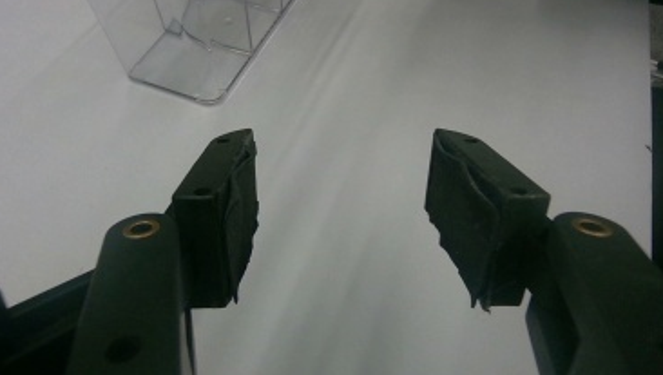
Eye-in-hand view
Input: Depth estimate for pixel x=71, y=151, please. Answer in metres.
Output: about 0.188 metres
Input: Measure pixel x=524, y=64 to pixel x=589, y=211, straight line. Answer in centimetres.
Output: about 9.8 centimetres
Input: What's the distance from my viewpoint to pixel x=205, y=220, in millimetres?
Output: about 77 millimetres
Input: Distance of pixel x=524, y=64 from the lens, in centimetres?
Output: about 23.5 centimetres
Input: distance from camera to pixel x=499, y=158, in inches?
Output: about 3.6 inches
